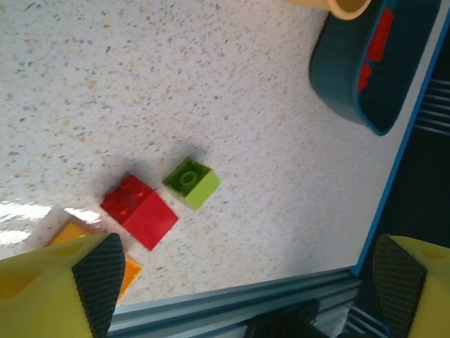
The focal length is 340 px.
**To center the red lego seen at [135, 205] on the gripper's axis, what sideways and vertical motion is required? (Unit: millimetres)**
76mm to the left, 78mm down

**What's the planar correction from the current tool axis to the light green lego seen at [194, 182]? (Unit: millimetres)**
43mm to the left, 88mm down

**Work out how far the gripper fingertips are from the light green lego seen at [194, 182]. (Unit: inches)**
Around 7.1in

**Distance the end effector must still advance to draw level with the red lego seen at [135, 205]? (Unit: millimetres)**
Around 111mm

